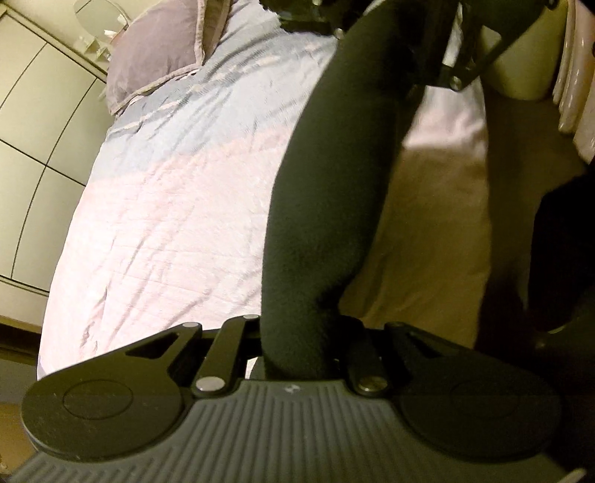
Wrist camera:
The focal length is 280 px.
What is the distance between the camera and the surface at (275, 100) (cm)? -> 53.1 cm
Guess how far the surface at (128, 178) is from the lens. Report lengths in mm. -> 818 mm
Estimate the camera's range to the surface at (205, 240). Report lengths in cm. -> 50.0 cm
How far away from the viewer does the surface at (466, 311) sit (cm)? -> 26.3 cm
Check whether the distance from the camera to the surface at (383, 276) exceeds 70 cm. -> no
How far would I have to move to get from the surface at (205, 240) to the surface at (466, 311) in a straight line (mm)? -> 437 mm
